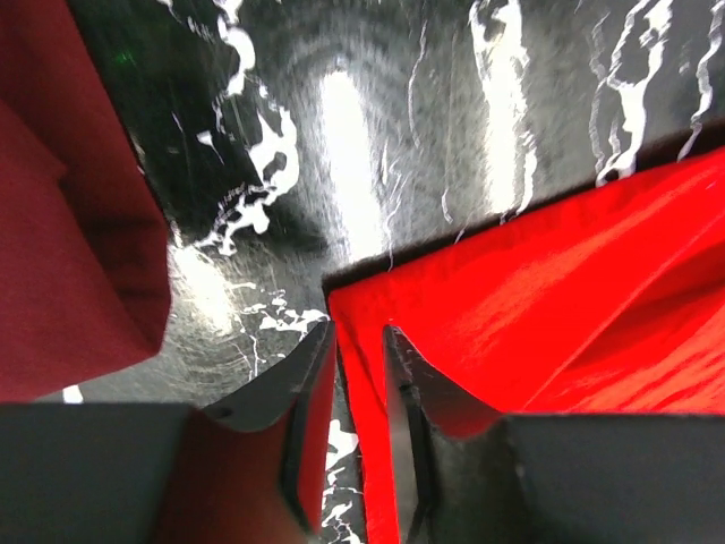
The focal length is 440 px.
Q1. Who is nearer to the camera, the point at (68,227) or point (497,18)?
A1. point at (68,227)

Q2. I'd like the distance from the camera to point (574,52). (in cm)
A2. 16.3

Q3. How far do you reckon the point at (68,227) is from point (100,477)? (in cm)
A3. 8.8

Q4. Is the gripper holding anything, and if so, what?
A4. The gripper does not appear to be holding anything; its fingers are open.

Q5. How far back from point (5,362) is point (271,206) along the optical axis? (in cm)
A5. 4.7

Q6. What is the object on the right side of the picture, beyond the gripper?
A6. A bright red cloth

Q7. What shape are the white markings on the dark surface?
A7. Irregular, branching veins

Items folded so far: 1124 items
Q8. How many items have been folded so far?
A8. 1124 items

